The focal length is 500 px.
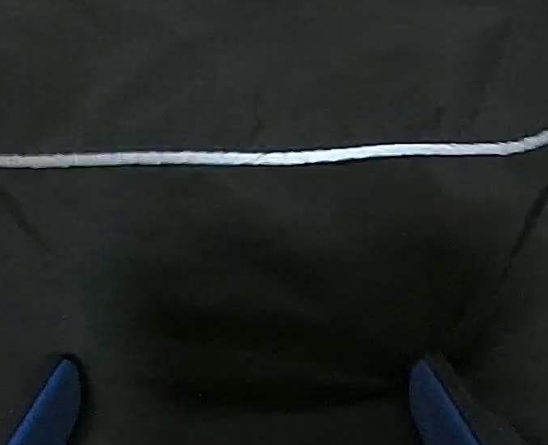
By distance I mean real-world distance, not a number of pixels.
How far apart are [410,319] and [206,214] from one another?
0.06 metres

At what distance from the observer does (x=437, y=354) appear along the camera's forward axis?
4.20 inches

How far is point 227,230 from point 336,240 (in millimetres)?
27

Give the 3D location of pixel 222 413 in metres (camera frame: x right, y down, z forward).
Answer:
(-0.012, 0.044, 0.108)

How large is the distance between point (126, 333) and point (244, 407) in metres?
0.03

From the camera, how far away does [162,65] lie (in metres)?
0.14

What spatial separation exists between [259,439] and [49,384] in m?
0.05

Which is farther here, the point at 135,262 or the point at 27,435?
the point at 135,262

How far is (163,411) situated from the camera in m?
0.11

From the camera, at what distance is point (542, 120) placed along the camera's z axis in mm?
132

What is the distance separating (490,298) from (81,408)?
0.342 ft

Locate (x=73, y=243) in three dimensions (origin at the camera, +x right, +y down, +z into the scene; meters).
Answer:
(-0.052, 0.005, 0.121)

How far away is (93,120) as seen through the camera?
13.1 centimetres

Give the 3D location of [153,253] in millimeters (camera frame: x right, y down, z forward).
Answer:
(-29, 8, 120)

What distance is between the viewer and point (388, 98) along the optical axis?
0.13m

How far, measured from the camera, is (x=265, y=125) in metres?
0.13

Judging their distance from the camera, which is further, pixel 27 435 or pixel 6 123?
pixel 6 123

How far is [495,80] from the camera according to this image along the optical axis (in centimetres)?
13.5

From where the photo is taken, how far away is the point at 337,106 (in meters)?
0.13

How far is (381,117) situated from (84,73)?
0.282 feet
